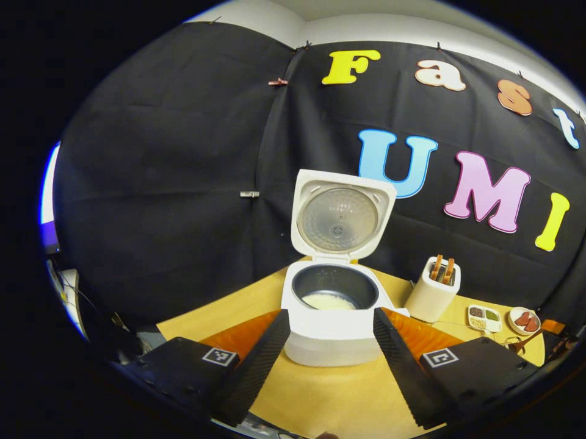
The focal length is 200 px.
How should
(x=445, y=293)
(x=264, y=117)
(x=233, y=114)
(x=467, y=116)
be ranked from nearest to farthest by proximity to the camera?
(x=445, y=293), (x=467, y=116), (x=233, y=114), (x=264, y=117)

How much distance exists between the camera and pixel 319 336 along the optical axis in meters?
0.231

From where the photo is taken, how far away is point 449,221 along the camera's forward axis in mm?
554

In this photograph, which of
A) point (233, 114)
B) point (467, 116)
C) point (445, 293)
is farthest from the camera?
point (233, 114)

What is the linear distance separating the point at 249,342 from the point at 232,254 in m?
0.952

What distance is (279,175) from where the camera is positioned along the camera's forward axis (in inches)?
37.12

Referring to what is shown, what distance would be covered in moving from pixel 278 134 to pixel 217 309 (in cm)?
88.4

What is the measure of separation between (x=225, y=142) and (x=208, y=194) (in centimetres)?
27.4

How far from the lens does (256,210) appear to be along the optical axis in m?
1.011

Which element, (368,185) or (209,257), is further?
(209,257)

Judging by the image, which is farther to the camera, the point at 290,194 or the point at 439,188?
the point at 290,194

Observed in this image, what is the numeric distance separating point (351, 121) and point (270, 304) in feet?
2.778

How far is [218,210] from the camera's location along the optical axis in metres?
0.880

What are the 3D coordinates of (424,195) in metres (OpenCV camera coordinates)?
(0.485, -0.108, 0.603)

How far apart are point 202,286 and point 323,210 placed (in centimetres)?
83.0

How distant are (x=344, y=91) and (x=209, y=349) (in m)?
1.022

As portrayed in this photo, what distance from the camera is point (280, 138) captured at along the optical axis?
2.954ft

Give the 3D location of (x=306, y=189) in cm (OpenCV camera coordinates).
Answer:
(2.9, -7.4, 42.3)

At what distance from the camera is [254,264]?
3.621ft

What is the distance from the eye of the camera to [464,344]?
0.049 m

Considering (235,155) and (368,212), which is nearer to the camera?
(368,212)

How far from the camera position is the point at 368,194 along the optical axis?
0.411m

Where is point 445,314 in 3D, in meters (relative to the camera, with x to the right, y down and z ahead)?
(0.482, 0.365, 0.418)
